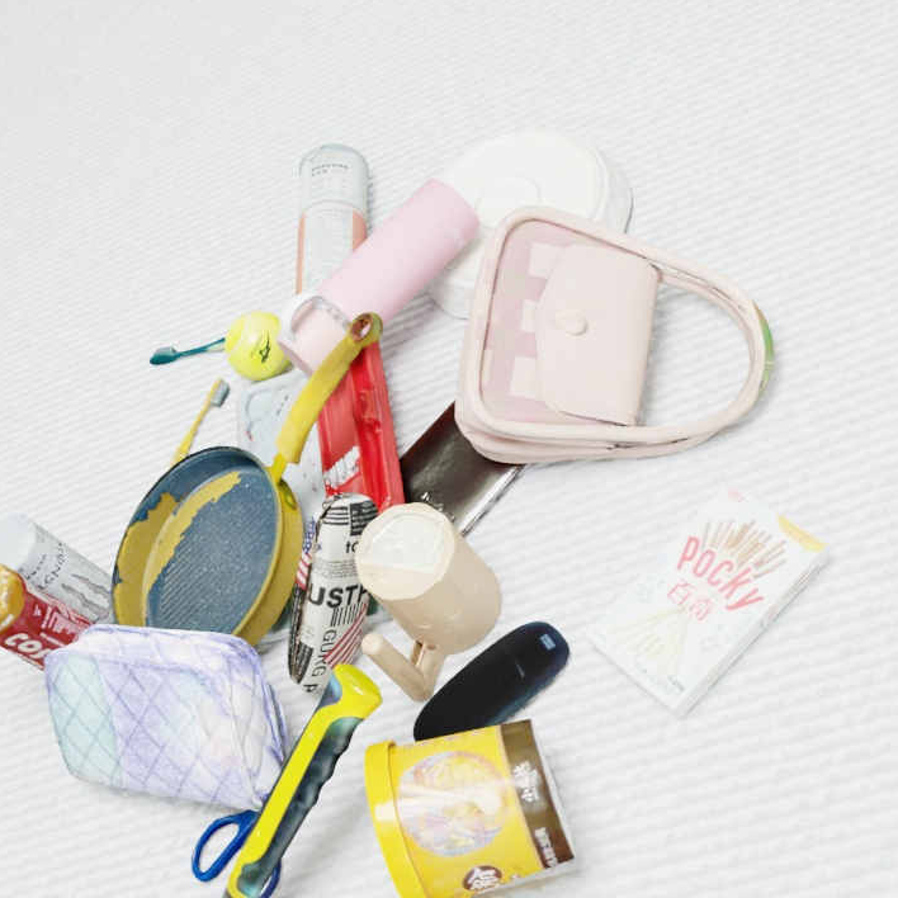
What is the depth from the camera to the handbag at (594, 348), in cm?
91.3
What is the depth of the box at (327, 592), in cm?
89.4
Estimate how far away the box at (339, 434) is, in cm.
102.3
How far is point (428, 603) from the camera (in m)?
0.832
